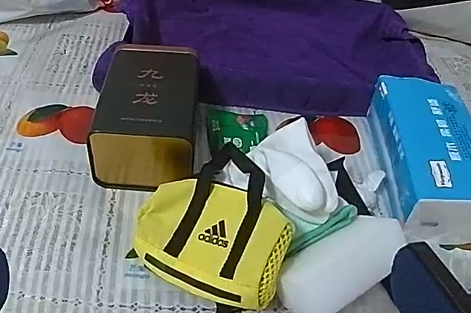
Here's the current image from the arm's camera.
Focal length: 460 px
Trimming the image from the top edge downward, which of the blue tissue pack or the white sponge block at <339, 267> stays visible longer?
The white sponge block.
Seen from the camera, in which direction would pushing the blue tissue pack sideways first bring it nearer to the white sponge block at <339, 267>: right or left?
Left.
Would swinging the camera right bring the dark tin box at <145, 111> closer to the middle of the image?
No.
Would the white sponge block at <339, 267> be in the half of this photo touching the neighbouring image if the neighbour went on the left?
No.
